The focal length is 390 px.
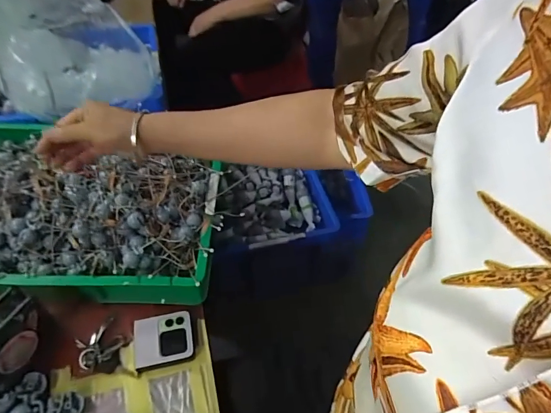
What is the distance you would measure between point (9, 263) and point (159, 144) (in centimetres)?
39.0

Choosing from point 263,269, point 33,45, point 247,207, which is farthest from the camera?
point 263,269

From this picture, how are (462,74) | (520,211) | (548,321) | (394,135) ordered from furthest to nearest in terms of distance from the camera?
1. (394,135)
2. (462,74)
3. (520,211)
4. (548,321)

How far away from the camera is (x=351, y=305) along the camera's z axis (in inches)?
52.91

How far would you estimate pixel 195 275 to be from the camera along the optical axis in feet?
2.092

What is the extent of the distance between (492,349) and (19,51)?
105.1cm

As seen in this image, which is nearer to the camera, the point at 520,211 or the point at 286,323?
the point at 520,211

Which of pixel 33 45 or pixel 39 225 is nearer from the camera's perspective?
pixel 39 225

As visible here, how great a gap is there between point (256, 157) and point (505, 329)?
1.048 ft

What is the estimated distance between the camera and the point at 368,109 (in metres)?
0.332

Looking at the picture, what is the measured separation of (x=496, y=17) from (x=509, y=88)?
47 mm

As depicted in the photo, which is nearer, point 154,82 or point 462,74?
point 462,74

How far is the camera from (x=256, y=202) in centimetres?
113.1

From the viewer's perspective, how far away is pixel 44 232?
2.170 feet

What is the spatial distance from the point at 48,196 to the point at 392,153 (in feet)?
2.025

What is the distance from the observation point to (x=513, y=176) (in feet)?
0.639

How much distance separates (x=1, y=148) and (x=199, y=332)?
63.7 centimetres

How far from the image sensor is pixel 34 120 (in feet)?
2.993

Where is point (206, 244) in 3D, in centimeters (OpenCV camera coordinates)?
(-11.9, 6.5, 67.0)

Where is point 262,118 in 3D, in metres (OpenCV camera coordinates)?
(-0.014, -0.096, 0.428)

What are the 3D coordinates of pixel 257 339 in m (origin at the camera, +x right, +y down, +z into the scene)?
(-0.057, 0.427, 1.259)

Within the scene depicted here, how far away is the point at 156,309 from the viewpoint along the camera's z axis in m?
0.645

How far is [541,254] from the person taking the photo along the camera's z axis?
0.576ft
